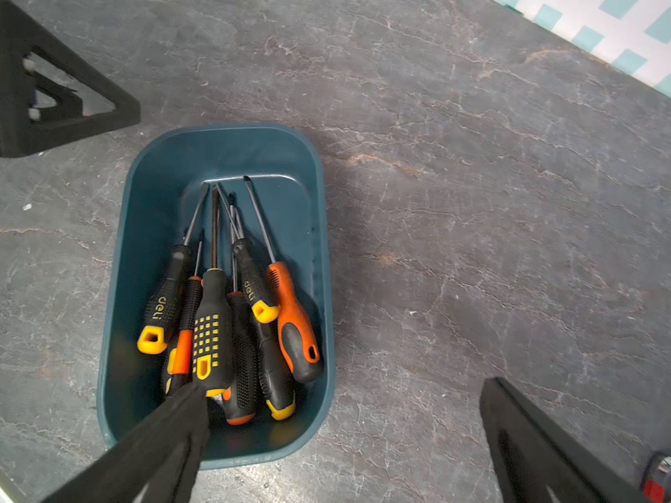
Left or right of the claw is the storage box near <224, 150>? left
Figure out if the end effector must move up or down in its own image frame to point at the storage box near <224, 150>. up
Please estimate how far the storage box near <224, 150> lies ahead of the gripper tips along its pointing axis. 231 mm
sideways move needed to align with the orange-handled screwdriver near <293, 322>? 48 mm to the left
Project the fingertip-to-orange-handled screwdriver near <293, 322> vector onto the approach axis: how long is it? 130 mm
